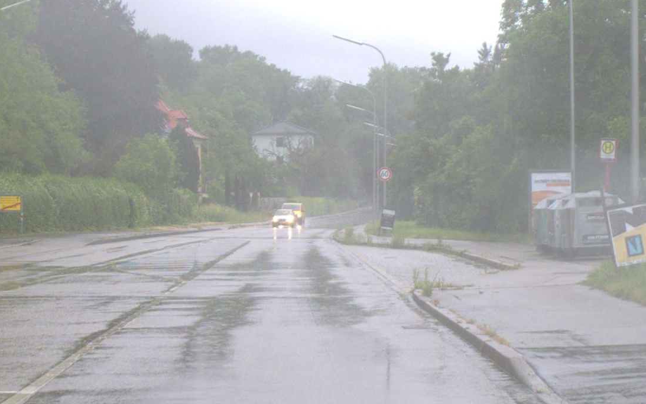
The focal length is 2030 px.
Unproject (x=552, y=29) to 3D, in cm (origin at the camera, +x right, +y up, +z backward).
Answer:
(801, 594, -7071)

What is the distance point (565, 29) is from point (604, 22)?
138 cm

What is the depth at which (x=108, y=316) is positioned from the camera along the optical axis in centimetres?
2474

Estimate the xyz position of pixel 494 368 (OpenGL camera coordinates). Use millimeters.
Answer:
(1476, -1418, -17403)

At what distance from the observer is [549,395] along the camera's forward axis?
15150 millimetres

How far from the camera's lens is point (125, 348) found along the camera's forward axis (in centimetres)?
1945

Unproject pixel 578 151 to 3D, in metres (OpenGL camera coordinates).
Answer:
(8.97, 1.75, -71.29)

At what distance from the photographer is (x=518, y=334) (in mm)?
19607

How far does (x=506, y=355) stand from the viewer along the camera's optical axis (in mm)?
18853

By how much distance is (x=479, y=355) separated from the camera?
61.8 ft

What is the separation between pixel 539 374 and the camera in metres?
16.4

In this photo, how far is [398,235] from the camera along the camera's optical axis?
254 ft

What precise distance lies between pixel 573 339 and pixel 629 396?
161 inches

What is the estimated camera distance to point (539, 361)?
17.0m
